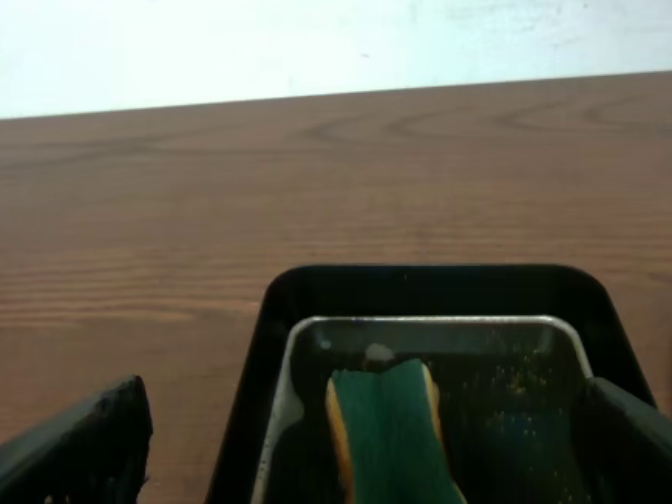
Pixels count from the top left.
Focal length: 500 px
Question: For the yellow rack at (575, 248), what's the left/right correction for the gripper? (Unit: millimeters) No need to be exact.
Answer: I can't answer that: there isn't a yellow rack in the photo.

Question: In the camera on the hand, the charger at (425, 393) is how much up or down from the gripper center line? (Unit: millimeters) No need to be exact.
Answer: I can't answer that: there isn't a charger in the photo.

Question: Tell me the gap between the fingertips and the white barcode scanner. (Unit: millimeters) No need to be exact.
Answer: This photo doesn't show any white barcode scanner.

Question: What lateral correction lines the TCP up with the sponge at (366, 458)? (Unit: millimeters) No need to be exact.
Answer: Right 3mm

